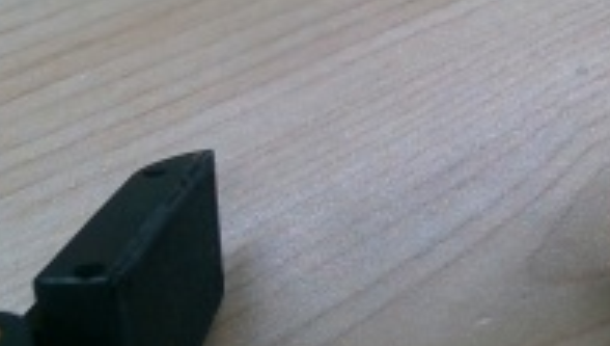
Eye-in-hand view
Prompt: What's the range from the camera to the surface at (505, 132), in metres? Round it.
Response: It's about 0.12m away.

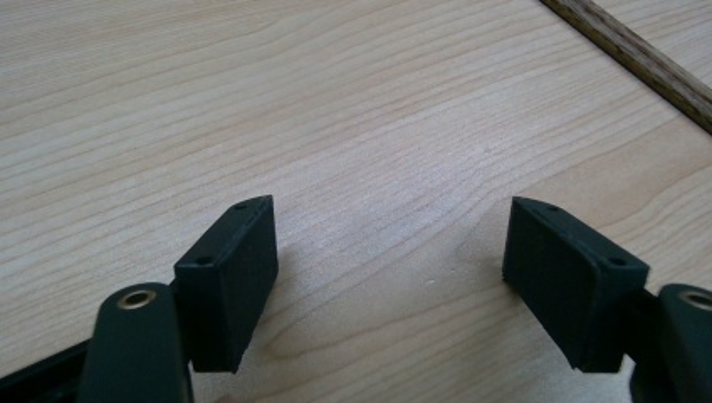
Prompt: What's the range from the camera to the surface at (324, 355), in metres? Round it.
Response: It's about 0.10m away.

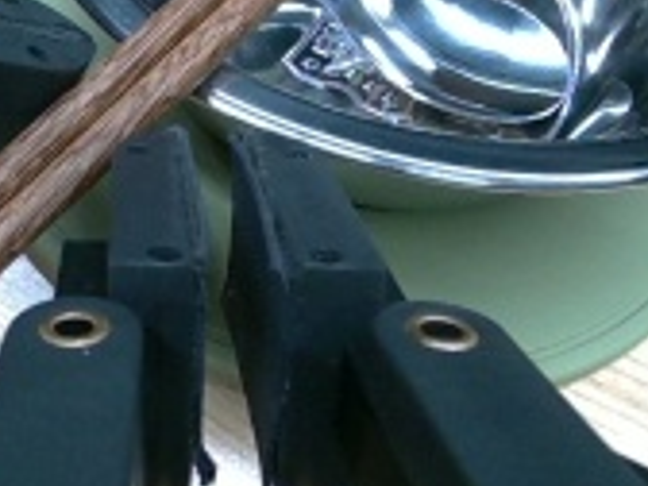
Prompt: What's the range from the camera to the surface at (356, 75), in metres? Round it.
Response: It's about 0.18m away.

